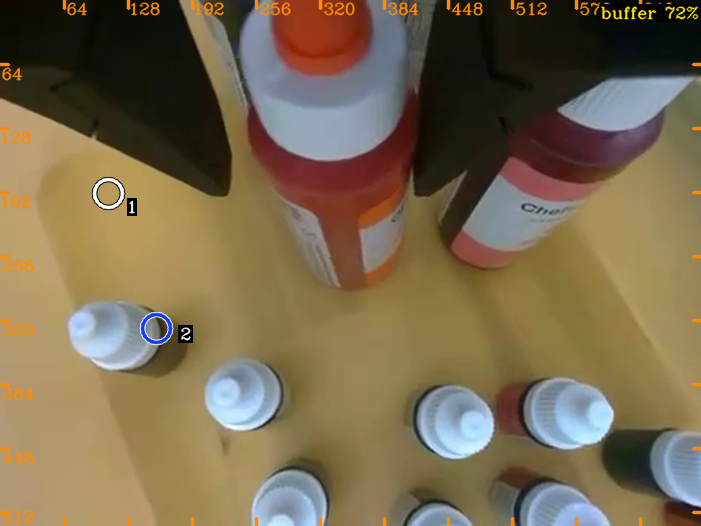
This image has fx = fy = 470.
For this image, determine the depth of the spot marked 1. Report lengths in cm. 17.3
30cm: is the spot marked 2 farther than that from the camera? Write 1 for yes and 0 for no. 0
